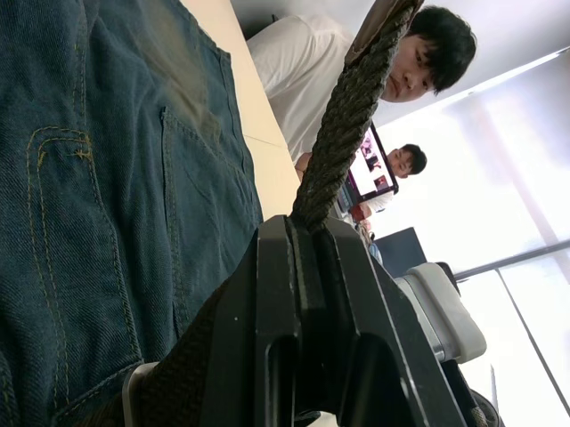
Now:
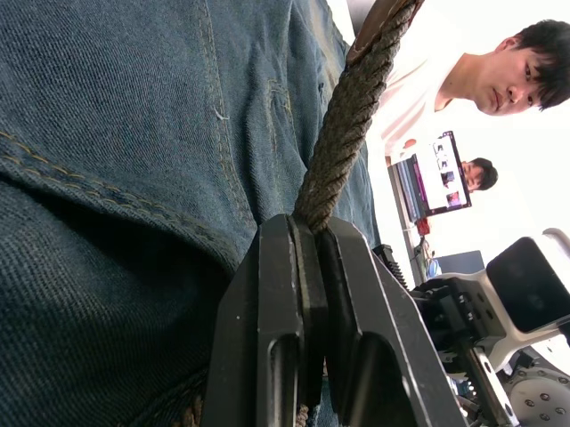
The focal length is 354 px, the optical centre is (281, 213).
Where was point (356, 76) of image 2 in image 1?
on the gripper
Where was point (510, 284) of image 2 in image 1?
hidden
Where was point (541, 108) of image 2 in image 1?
[436, 91]
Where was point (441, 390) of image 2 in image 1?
on the gripper
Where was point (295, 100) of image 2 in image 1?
[96, 142]
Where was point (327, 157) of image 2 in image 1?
on the gripper
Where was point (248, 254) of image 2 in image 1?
on the gripper
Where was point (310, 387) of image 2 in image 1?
on the gripper
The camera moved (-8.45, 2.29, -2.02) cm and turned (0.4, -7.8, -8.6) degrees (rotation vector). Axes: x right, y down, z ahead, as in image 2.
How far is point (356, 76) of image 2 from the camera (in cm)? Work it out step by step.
Match in image 1: it moves with the camera, so can't triangulate
Depth ≈ 7.8 cm
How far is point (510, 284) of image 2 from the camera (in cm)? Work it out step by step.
Match in image 1: hidden, so can't triangulate
Depth ≈ 19.1 cm
